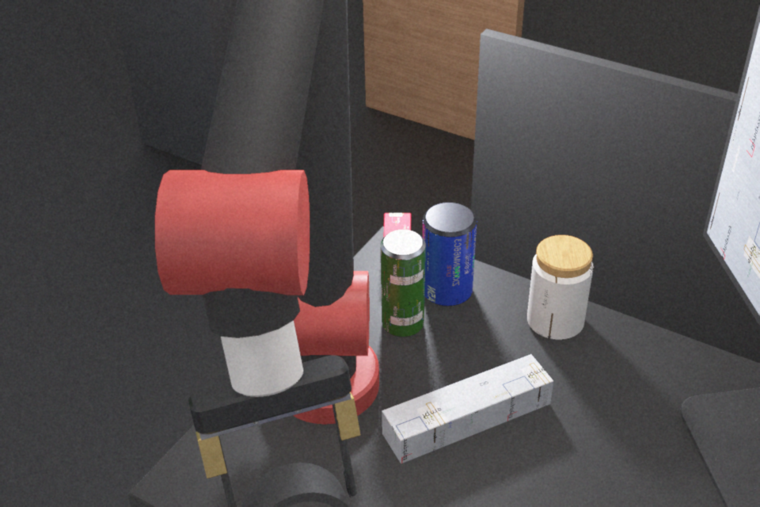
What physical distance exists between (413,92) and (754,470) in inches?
76.25

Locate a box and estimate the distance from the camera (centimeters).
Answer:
(465, 408), 110.0 centimeters

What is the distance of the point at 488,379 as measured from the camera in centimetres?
113.2

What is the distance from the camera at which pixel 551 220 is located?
165.5 cm

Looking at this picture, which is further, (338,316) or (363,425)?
(363,425)

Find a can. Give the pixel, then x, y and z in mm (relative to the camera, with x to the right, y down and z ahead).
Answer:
(402,283), at (27, 35, 1179)

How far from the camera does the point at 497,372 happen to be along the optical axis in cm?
114.0

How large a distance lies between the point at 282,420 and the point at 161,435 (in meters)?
0.970

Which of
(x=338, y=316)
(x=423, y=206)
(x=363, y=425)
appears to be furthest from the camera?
(x=423, y=206)

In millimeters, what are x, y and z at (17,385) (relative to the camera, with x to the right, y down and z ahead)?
(-777, 282, 2147)

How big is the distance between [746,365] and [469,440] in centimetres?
35.5

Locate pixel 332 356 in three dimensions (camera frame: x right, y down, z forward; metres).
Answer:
(-0.038, 0.084, 0.817)

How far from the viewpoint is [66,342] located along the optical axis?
2.244 m

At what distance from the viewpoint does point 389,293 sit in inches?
47.13

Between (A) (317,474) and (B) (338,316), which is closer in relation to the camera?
(A) (317,474)

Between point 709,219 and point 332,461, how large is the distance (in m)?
0.528

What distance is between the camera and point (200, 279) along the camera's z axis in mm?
720

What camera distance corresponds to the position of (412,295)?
1.195 metres

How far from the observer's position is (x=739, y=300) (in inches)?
60.96
